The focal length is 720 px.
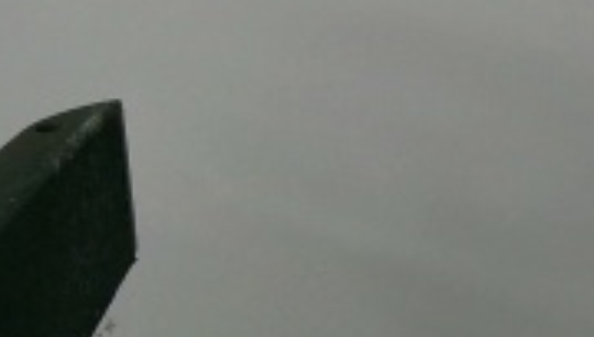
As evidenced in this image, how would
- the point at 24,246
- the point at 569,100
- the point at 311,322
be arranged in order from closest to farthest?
the point at 24,246, the point at 311,322, the point at 569,100

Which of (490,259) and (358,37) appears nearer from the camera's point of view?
(490,259)

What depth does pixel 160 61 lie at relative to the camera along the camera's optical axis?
0.184m

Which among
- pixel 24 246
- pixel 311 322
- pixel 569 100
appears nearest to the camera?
pixel 24 246

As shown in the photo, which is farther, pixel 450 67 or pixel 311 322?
pixel 450 67

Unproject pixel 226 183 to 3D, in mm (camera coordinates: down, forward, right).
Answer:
(3, 164, -15)

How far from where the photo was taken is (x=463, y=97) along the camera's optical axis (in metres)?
0.173

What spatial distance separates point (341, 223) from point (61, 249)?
0.083 m

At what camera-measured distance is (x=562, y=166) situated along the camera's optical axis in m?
0.161

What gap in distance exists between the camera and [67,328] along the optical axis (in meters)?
0.086

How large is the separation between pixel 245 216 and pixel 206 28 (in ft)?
0.187

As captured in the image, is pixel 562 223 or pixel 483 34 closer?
pixel 562 223

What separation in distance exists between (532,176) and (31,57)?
5.01 inches

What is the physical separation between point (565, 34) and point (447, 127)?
0.046 meters

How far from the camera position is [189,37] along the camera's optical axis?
18.8 cm

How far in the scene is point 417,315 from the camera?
0.478ft

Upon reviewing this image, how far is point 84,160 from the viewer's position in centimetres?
8.6

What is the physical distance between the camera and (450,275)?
0.491 ft

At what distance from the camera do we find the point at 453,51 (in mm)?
181

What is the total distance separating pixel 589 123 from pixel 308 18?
3.02 inches

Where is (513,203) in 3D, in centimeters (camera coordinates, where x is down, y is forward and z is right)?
(0.8, 15.7, 4.8)

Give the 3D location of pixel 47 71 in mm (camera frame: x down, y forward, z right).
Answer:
(-25, 184, -62)

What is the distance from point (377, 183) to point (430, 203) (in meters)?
0.013
